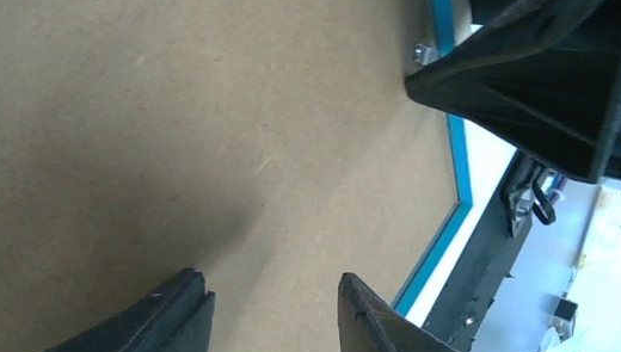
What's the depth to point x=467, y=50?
Around 18.8 cm.

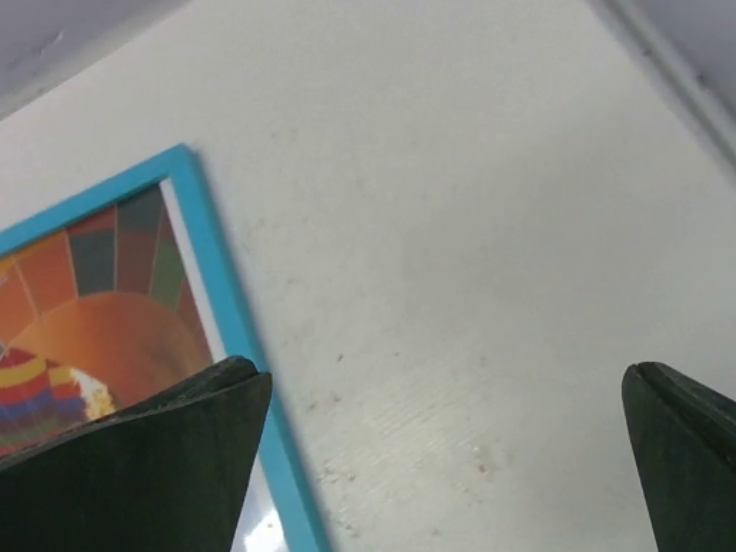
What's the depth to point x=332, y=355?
Around 47.2 cm.

